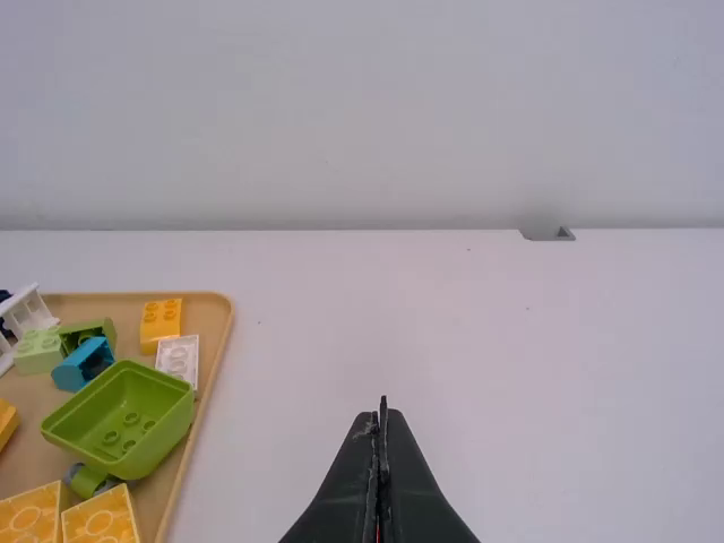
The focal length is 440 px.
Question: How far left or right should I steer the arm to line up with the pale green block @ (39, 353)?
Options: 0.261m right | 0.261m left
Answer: 0.261m left

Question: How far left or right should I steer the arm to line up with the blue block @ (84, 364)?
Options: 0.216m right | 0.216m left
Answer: 0.216m left

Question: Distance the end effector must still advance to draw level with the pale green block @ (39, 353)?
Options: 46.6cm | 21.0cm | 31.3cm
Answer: 21.0cm

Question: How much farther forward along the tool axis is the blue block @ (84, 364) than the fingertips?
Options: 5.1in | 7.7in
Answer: 7.7in

